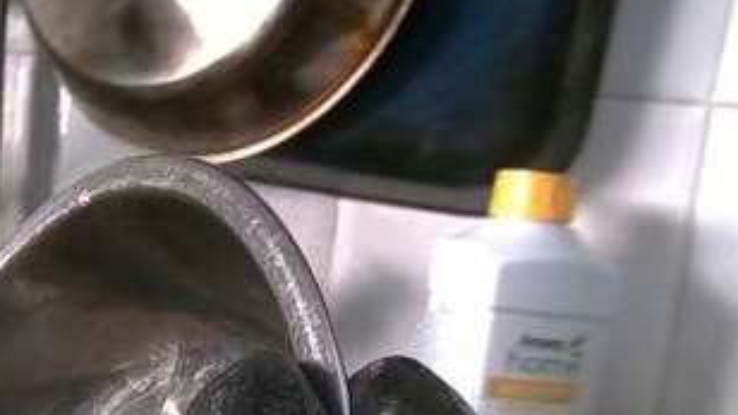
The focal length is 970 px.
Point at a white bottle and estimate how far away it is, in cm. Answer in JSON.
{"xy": [523, 298], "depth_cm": 43.7}
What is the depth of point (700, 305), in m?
0.502
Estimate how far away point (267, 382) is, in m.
0.088
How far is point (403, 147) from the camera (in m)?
0.495
